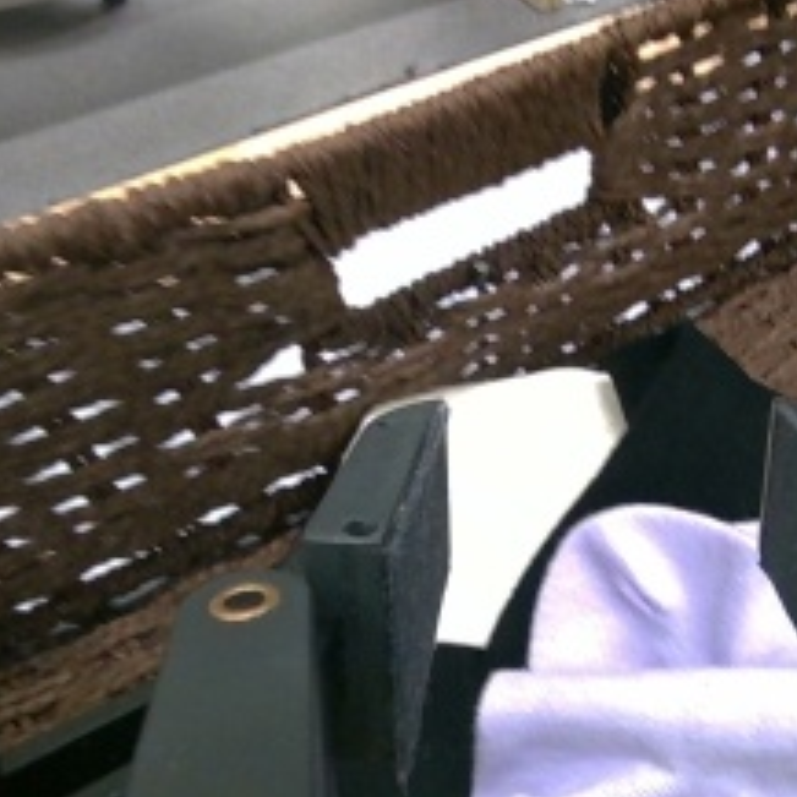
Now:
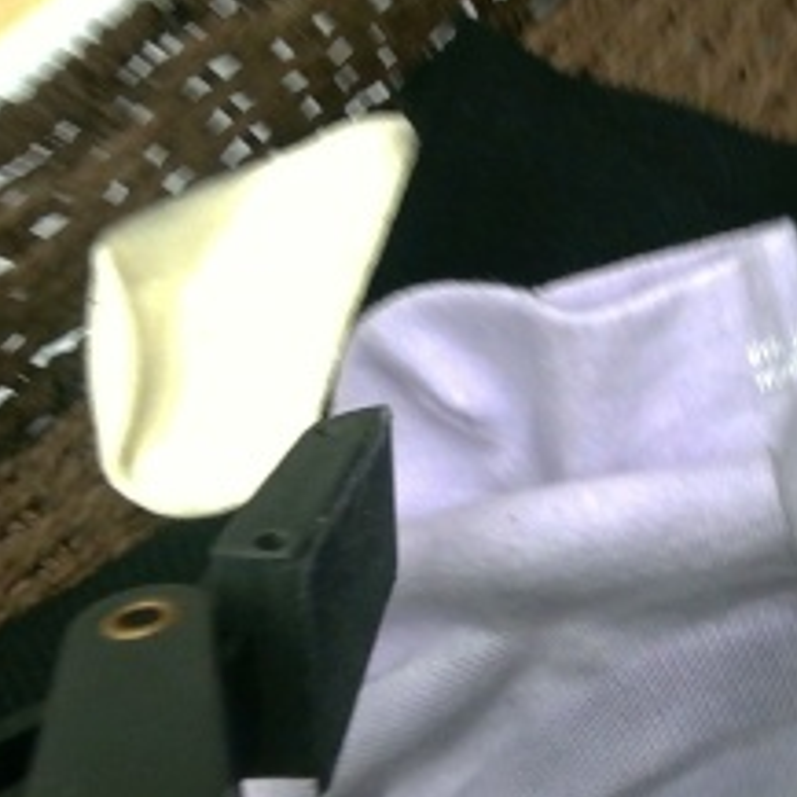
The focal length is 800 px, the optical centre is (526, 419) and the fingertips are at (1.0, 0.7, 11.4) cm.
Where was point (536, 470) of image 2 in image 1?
[705, 656]
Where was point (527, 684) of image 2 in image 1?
out of view
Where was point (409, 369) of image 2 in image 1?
[618, 560]
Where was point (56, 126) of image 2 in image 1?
[383, 332]
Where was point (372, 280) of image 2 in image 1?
[589, 494]
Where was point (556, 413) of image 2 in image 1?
[737, 615]
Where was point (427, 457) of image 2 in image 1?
[613, 631]
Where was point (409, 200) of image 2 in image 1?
[626, 441]
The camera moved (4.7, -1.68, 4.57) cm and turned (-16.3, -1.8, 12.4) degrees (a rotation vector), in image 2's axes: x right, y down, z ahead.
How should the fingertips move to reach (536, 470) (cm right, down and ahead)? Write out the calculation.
Same point in image 1: (705, 656)
Lens distortion: small
With the camera's turn undone = (705, 656) rotated by (16.3, 1.8, -12.4) degrees = (746, 380)
Parallax in x = 746 − 536 = 210 px
Pixels from centre = 746 − 526 = 220 px
Depth = (focal length × move right − pixels from centre × move ahead) ÷ parallax = (800 × 4.7 − 220 × 4.57) ÷ 210 = (3760 − 1005.4) ÷ 210 = 2754.6 ÷ 210 = 13.1 cm
Right of the camera = (x − centre x) × depth ÷ focal length = (536 − 526) × 13.1 ÷ 800 = 0.2 cm
Down from the camera = (y − centre y) × depth ÷ focal length = (470 − 419) × 13.1 ÷ 800 = 0.8 cm
From the fingertips = (right, down, depth) − fingertips = (0.2, 0.8, 13.1) − (1.0, 0.7, 11.4) = (-0.8, 0.1, 1.7) cm
Between the fingers? no
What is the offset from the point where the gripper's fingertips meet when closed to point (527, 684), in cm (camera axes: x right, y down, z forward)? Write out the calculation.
Same point in image 1: out of view, so can't triangulate
Estimated depth ≈ 12.4 cm
Right of the camera = (x − centre x) × depth ÷ focal length = (527 − 526) × 12.4 ÷ 800 = 0.0 cm
Down from the camera = (y − centre y) × depth ÷ focal length = (684 − 419) × 12.4 ÷ 800 = 4.1 cm
From the fingertips = (right, down, depth) − fingertips = (0.0, 4.1, 12.4) − (1.0, 0.7, 11.4) = (-1.0, 3.4, 1.0) cm
Between the fingers? no
